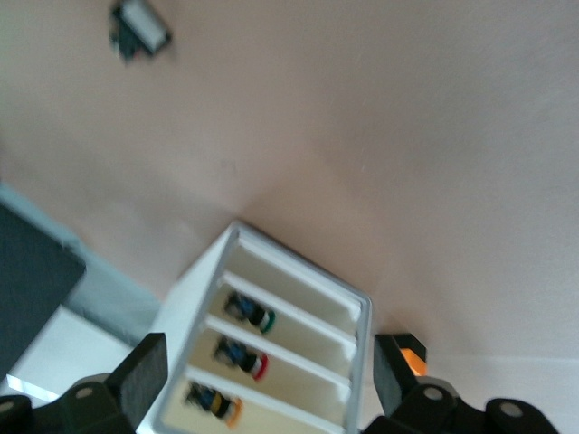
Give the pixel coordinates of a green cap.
(x=251, y=311)
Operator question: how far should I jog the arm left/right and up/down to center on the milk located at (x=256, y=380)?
milk not visible
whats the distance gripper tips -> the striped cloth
no striped cloth in this image
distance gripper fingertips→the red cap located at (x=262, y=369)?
approx. 38.2 cm
